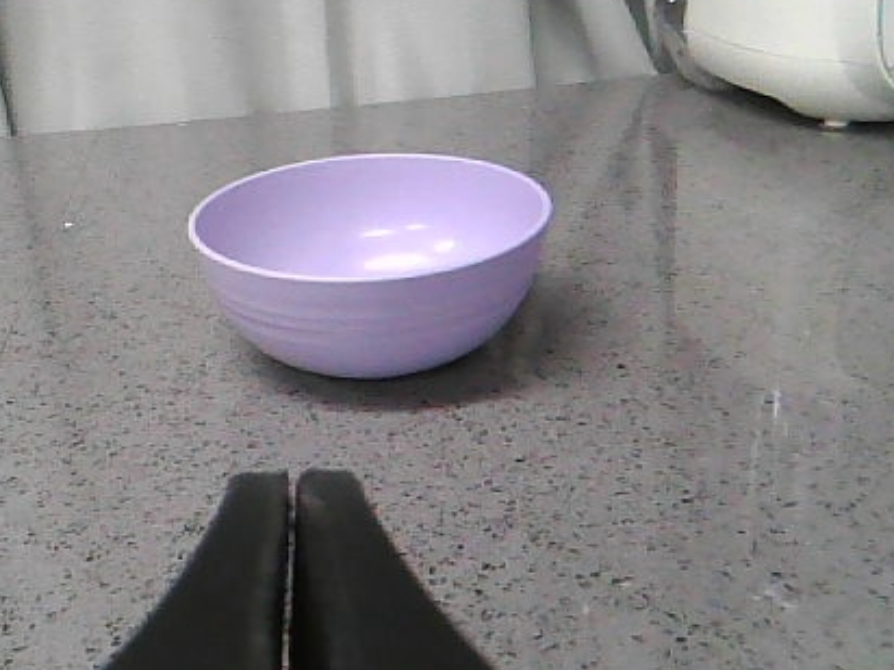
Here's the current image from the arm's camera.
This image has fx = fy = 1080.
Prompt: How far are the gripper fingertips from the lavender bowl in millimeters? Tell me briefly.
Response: The lavender bowl is 336 mm away.

